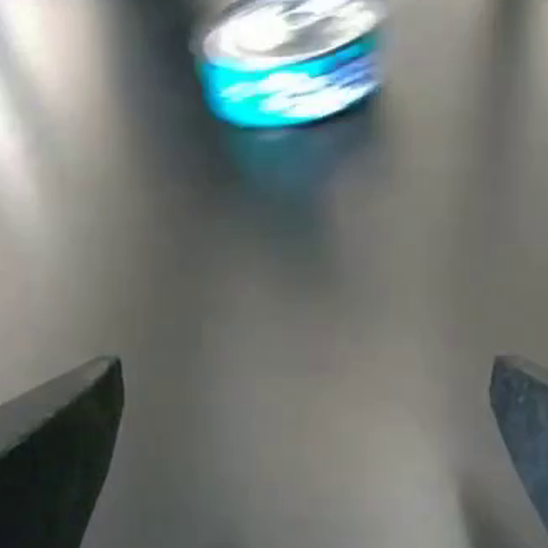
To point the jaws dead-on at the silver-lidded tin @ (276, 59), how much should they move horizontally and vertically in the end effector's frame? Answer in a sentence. The in-plane displacement from the gripper axis to the silver-lidded tin @ (276, 59) amounts to 0.004 metres to the left and 0.067 metres up.
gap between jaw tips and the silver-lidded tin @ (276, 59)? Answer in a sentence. The distance from the fingertips to the silver-lidded tin @ (276, 59) is 0.172 metres.
